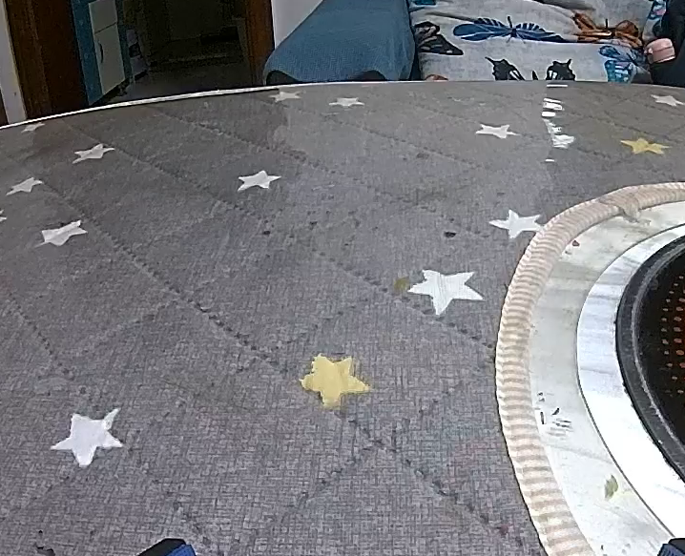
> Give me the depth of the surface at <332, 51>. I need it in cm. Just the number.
111.3
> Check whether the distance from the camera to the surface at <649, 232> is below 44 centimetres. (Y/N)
Y
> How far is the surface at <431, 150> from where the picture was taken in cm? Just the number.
33.9
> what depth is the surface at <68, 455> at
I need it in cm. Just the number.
17.4
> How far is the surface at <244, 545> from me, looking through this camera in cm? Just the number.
14.5
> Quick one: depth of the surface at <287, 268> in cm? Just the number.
24.8
